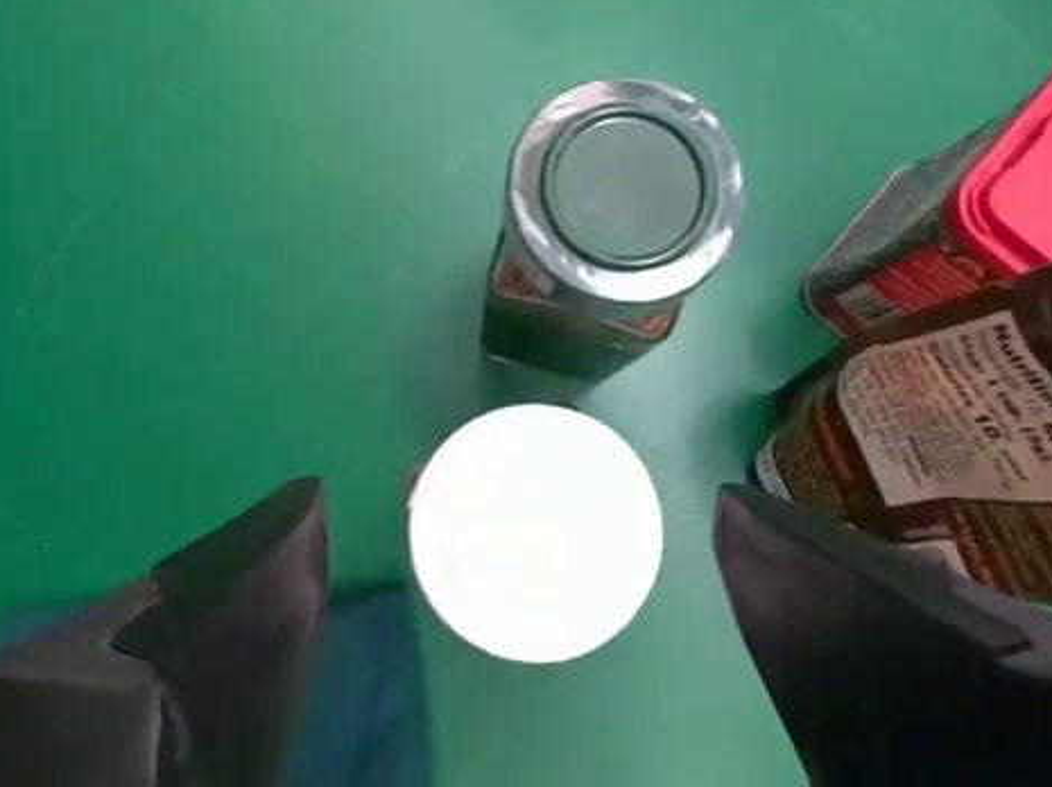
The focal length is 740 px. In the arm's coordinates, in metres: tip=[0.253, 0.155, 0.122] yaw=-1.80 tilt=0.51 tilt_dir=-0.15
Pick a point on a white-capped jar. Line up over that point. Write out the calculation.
White-capped jar: pixel (535, 534)
Going straight down, the gripper lands at: (526, 505)
Offset right in the picture ~ 0.001 m
Offset up in the picture ~ -0.006 m
Picture right, in the arm's axes = (cos(yaw), sin(yaw)) = (cos(-1.80), sin(-1.80)) = (-0.227, -0.974)
Picture up, in the arm's axes = (-sin(yaw), cos(yaw)) = (0.974, -0.227)
Move = offset right * picture right + offset up * picture up = 0.001 * (-0.227, -0.974) + (-0.006) * (0.974, -0.227) = (-0.006, 0.000) m
New position = tip + move = (0.253, 0.155) + (-0.006, 0.000) = (0.247, 0.155) m
Distance to move = sqrt((-0.006)**2 + 0.000**2) = 0.006 m
Lined up already (within 0.02 m)? 0.006 < 0.02, so yes
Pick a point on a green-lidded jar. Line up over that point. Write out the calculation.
Green-lidded jar: pixel (623, 188)
Going straight down, the gripper lands at: (526, 505)
Offset right in the picture ~ 0.018 m
Offset up in the picture ~ 0.056 m
Picture right, in the arm's axes = (cos(yaw), sin(yaw)) = (cos(-1.80), sin(-1.80)) = (-0.227, -0.974)
Picture up, in the arm's axes = (-sin(yaw), cos(yaw)) = (0.974, -0.227)
Move = offset right * picture right + offset up * picture up = 0.018 * (-0.227, -0.974) + 0.056 * (0.974, -0.227) = (0.050, -0.030) m
New position = tip + move = (0.253, 0.155) + (0.050, -0.030) = (0.303, 0.125) m
Distance to move = sqrt(0.050**2 + (-0.030)**2) = 0.058 m
Lined up already (within 0.02 m)? 0.058 >= 0.02, so no
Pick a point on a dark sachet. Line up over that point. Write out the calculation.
Dark sachet: pixel (951, 426)
Going straight down, the gripper lands at: (526, 505)
Offset right in the picture ~ 0.091 m
Offset up in the picture ~ 0.016 m
Picture right, in the arm's axes = (cos(yaw), sin(yaw)) = (cos(-1.80), sin(-1.80)) = (-0.227, -0.974)
Picture up, in the arm's axes = (-sin(yaw), cos(yaw)) = (0.974, -0.227)
Move = offset right * picture right + offset up * picture up = 0.091 * (-0.227, -0.974) + 0.016 * (0.974, -0.227) = (-0.005, -0.092) m
New position = tip + move = (0.253, 0.155) + (-0.005, -0.092) = (0.248, 0.063) m
Distance to move = sqrt((-0.005)**2 + (-0.092)**2) = 0.092 m
Lined up already (within 0.02 m)? 0.092 >= 0.02, so no
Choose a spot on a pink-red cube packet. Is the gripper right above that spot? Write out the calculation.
Pink-red cube packet: pixel (1025, 166)
Going straight down, the gripper lands at: (526, 505)
Offset right in the picture ~ 0.113 m
Offset up in the picture ~ 0.075 m
Picture right, in the arm's axes = (cos(yaw), sin(yaw)) = (cos(-1.80), sin(-1.80)) = (-0.227, -0.974)
Picture up, in the arm's axes = (-sin(yaw), cos(yaw)) = (0.974, -0.227)
Move = offset right * picture right + offset up * picture up = 0.113 * (-0.227, -0.974) + 0.075 * (0.974, -0.227) = (0.047, -0.127) m
New position = tip + move = (0.253, 0.155) + (0.047, -0.127) = (0.300, 0.028) m
Distance to move = sqrt(0.047**2 + (-0.127)**2) = 0.135 m
Lined up (within 0.02 m)? 0.135 >= 0.02, so no
